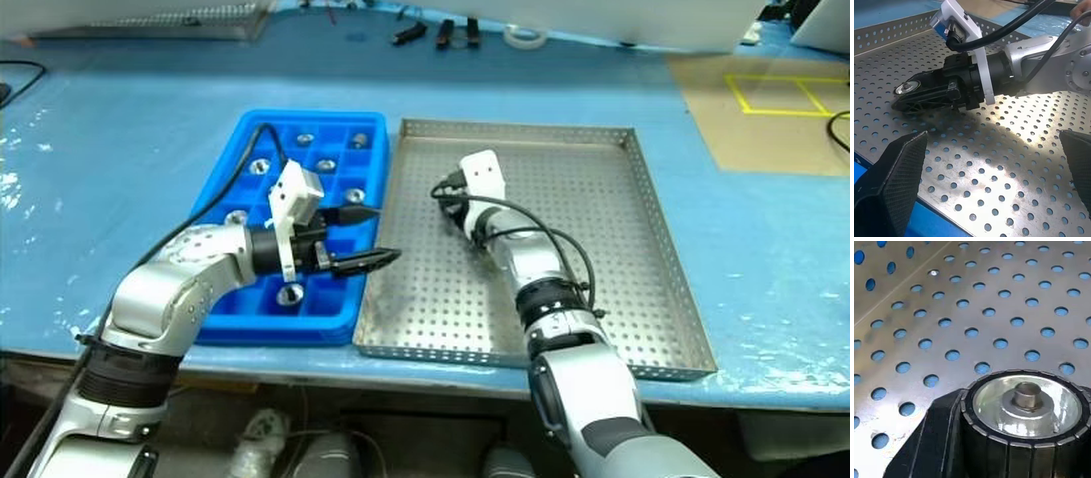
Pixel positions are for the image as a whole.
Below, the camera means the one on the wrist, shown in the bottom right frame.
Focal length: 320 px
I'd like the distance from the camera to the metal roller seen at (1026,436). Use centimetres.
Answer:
~7.6 cm
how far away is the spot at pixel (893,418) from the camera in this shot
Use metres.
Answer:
~0.131 m
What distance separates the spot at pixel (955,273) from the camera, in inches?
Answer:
~7.7 in
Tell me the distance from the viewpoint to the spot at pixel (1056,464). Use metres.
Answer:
~0.076 m
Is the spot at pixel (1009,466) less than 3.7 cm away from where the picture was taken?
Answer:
no
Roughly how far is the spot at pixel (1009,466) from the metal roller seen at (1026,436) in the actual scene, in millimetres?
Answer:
~9 mm
